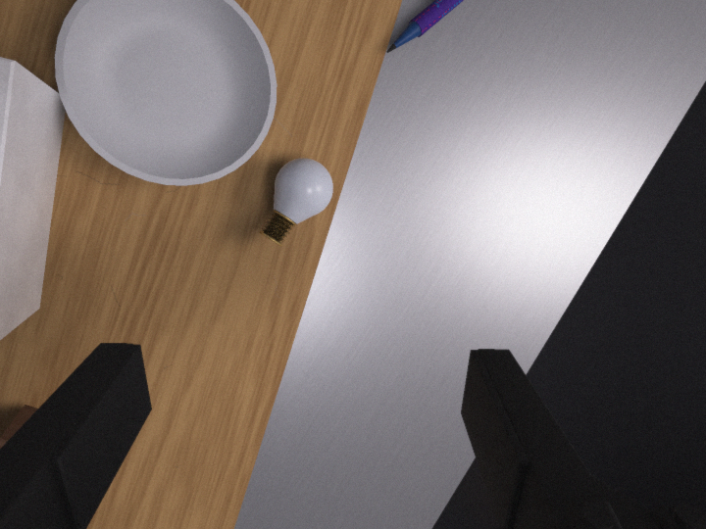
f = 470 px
The range from the camera to the bulb near (298, 196) is 22.6cm.
The bowl near (167, 85) appears at a camera distance of 22.2cm.
Along the optical axis, point (479, 89) is offset behind point (75, 192) by 6.2cm.
Measured from the camera, point (511, 336) is 31.7cm away.
